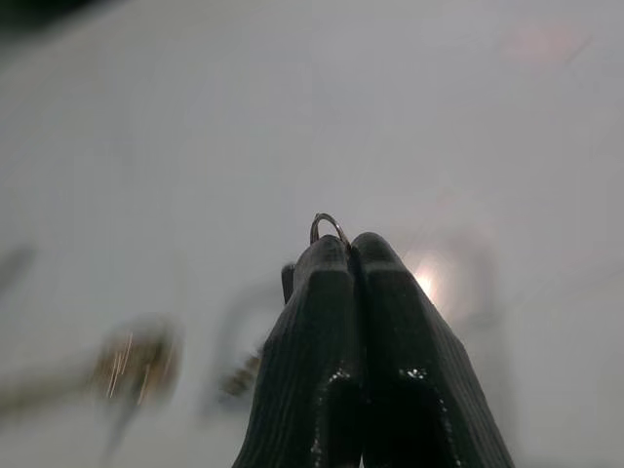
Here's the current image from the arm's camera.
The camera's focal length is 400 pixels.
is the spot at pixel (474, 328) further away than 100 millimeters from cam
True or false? true
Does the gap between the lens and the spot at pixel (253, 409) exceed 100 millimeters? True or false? false
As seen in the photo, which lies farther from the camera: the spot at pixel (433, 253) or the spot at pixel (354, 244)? The spot at pixel (433, 253) is the farther one.
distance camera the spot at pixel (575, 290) 140 millimeters.
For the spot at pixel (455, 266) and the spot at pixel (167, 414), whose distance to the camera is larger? The spot at pixel (455, 266).
